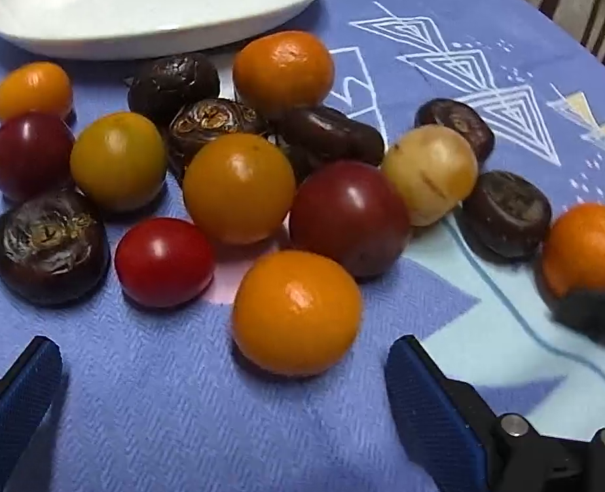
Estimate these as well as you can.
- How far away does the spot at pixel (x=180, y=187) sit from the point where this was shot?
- By my estimate, the spot at pixel (x=180, y=187) is 15.4 cm from the camera.
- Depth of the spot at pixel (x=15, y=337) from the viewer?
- The distance from the camera to the spot at pixel (x=15, y=337) is 10.9 cm.
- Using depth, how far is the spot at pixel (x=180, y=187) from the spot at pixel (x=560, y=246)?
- The segment joining the spot at pixel (x=180, y=187) and the spot at pixel (x=560, y=246) has a length of 15.4 cm.
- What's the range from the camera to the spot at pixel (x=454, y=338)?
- The scene depth at the spot at pixel (x=454, y=338) is 13.2 cm.
